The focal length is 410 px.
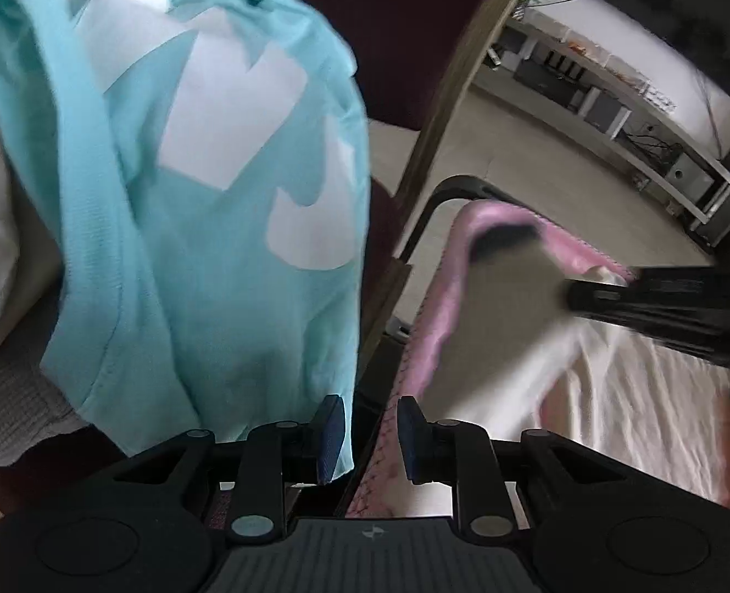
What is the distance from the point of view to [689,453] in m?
0.343

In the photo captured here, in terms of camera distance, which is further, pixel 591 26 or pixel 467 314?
pixel 591 26

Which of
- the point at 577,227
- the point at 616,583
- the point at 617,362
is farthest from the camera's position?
the point at 577,227

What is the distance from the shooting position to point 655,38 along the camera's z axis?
4.691ft

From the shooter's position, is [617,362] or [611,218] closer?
[617,362]

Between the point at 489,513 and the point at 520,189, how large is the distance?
1.513 metres

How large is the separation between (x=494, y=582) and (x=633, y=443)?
39.6cm

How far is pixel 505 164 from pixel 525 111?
2.532 feet

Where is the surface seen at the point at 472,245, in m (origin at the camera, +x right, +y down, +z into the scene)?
(0.118, -0.056, 0.438)

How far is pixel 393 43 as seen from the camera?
335mm

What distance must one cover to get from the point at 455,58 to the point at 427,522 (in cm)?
37.2

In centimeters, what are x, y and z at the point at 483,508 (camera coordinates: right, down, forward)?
(2.1, 3.8, 6.4)

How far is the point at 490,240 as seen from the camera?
1.467ft

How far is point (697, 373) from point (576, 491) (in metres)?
0.583

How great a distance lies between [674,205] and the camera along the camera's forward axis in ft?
6.106

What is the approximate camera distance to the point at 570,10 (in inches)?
61.32

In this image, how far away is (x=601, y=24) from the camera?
1534mm

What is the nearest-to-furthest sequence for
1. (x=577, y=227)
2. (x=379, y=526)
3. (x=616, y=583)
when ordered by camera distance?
(x=616, y=583), (x=379, y=526), (x=577, y=227)

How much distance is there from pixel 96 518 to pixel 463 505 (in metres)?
0.066

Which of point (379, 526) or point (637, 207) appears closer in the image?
point (379, 526)

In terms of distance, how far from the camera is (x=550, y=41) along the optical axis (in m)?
1.621

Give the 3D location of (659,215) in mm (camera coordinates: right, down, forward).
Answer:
(1628, -467, 1819)

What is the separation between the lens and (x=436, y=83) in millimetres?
346
